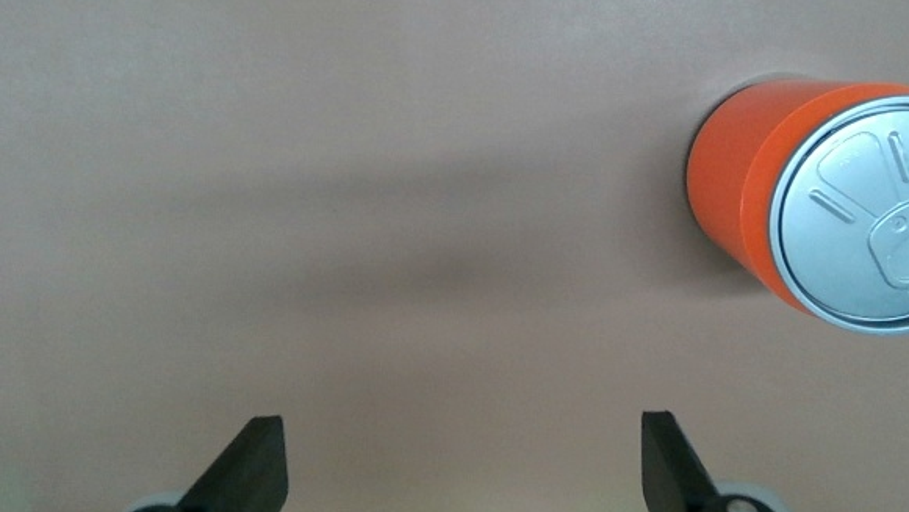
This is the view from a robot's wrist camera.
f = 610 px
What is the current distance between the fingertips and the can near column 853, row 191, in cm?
I'd put it at 35.1 cm.
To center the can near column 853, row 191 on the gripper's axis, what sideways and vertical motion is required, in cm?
Shift 24.8 cm right and 3.8 cm up.
